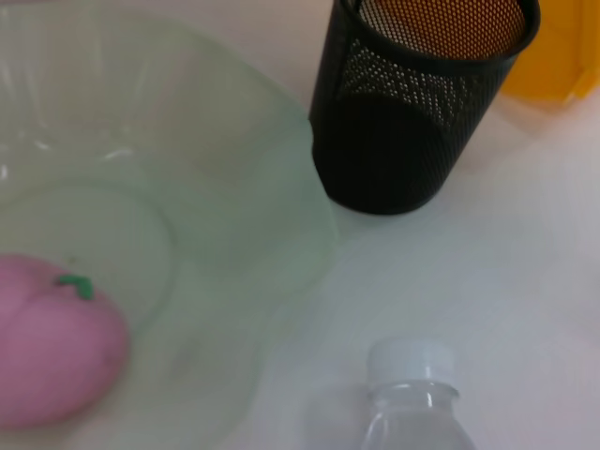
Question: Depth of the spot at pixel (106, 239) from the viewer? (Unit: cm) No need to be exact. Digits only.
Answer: 27

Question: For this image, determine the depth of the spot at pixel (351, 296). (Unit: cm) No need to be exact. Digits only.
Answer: 27

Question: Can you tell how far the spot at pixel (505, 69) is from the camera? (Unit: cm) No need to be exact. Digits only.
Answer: 22

